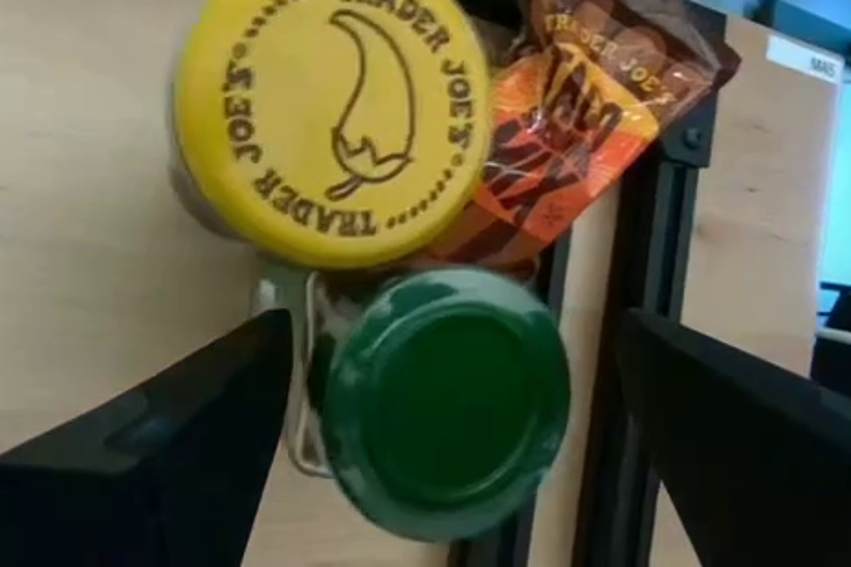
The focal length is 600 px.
Question: If a scanner bar swept this photo starting at its right side, which would it pass over later, the red-orange packet at (589,81) or the yellow-lidded jar at (331,98)?
Answer: the yellow-lidded jar

Question: Of the statements the red-orange packet at (589,81) is nearer or the green-lidded jar at (446,395) is nearer, regarding closeness to the lens, which one is an error?
Answer: the red-orange packet is nearer

Question: To approach the yellow-lidded jar at (331,98) from the side facing the red-orange packet at (589,81), do I come in from the left or right, in the camera view?
Answer: right

Question: If the two objects switched spots, which would shift left in the camera's view, the black frame rail at (648,274) or the green-lidded jar at (446,395)?
Answer: the black frame rail

Question: If objects were handed over in order from the top of the image to the bottom, which of the red-orange packet at (589,81) or the green-lidded jar at (446,395) would be handed over last?
Answer: the green-lidded jar

Question: A gripper starting at the camera moves straight at a fixed speed. Which of the red-orange packet at (589,81) or the yellow-lidded jar at (331,98) takes less time to reach?
Answer: the yellow-lidded jar

